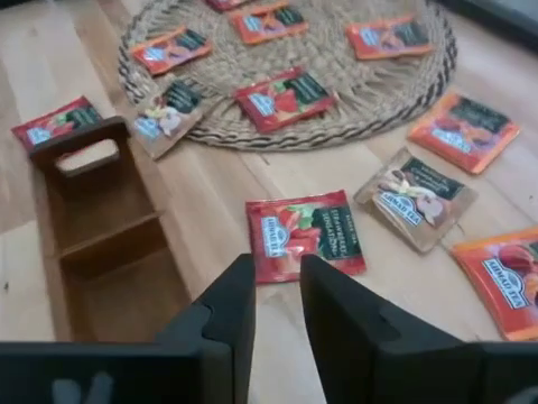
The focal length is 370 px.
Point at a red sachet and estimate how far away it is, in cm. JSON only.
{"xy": [57, 121], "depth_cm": 34.6}
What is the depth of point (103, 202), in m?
0.282
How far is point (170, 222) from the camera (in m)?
0.219
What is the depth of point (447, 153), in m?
0.293
